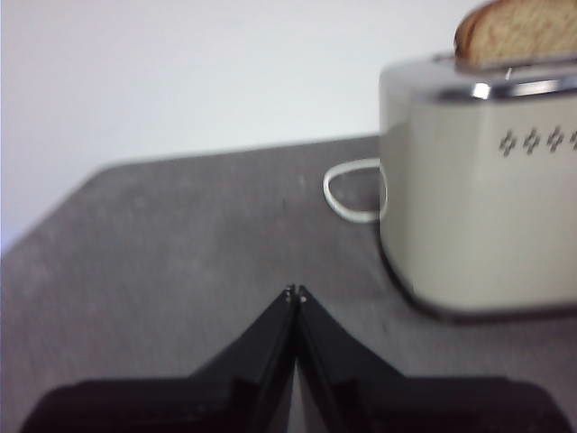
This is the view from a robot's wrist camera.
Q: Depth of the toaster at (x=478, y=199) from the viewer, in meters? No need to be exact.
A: 0.26
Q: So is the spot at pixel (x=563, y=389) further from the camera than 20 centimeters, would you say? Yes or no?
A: Yes
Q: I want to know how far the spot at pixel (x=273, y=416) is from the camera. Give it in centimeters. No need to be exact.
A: 9
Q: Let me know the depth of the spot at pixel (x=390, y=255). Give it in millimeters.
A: 368
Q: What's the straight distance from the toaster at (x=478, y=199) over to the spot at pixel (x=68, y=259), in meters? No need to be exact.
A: 0.43
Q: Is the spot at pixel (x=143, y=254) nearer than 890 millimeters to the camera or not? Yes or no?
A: Yes
